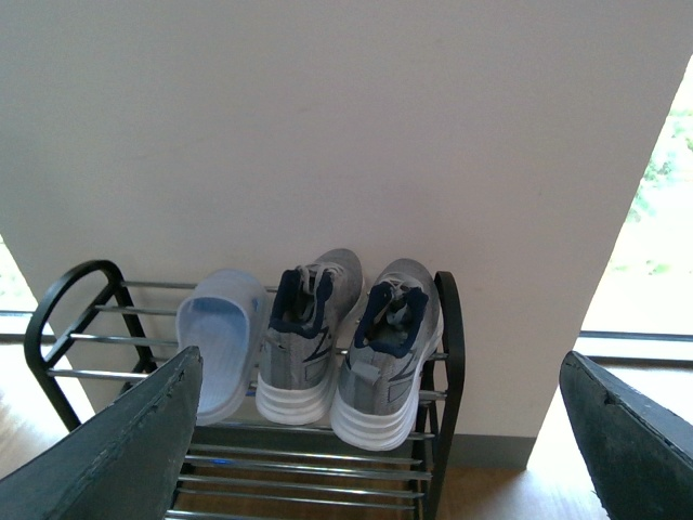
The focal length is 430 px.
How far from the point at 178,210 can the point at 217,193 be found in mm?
68

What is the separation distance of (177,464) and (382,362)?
1.059ft

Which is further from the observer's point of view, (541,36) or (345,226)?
(345,226)

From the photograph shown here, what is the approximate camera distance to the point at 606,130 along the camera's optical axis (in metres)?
0.520

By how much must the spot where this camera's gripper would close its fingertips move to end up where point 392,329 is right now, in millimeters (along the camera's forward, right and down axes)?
(323, 37, 41)

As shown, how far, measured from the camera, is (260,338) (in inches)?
19.72

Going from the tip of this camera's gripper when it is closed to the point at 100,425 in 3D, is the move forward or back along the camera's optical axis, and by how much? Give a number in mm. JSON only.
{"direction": "back", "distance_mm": 29}

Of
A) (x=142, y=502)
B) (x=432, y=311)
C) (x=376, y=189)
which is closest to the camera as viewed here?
(x=142, y=502)

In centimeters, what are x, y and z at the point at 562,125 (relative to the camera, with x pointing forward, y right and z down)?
(52.0, 26.2, -17.0)

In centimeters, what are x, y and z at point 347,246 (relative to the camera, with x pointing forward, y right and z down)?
(61.7, 0.0, -2.7)

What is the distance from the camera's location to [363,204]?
1.925 feet

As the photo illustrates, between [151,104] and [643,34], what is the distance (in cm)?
57.8

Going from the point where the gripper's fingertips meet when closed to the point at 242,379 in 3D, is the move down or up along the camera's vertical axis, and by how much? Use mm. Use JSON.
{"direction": "down", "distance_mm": 103}

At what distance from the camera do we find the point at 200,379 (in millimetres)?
100

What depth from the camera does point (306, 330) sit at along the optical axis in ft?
1.375

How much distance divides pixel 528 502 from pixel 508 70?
77.9cm

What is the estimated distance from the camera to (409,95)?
1.685ft

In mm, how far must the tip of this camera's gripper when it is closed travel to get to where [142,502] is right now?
54

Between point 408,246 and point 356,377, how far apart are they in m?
0.251

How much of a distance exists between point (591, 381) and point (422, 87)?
483 mm

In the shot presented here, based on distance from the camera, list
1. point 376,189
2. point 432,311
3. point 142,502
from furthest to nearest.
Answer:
point 376,189, point 432,311, point 142,502

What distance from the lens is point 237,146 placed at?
56.1 cm

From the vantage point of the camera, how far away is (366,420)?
1.360 feet

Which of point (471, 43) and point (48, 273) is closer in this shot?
point (471, 43)

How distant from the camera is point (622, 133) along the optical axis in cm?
52.0

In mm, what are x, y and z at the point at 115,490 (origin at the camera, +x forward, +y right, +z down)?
(68, -37, 36)

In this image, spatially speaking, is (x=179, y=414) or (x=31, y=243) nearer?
(x=179, y=414)
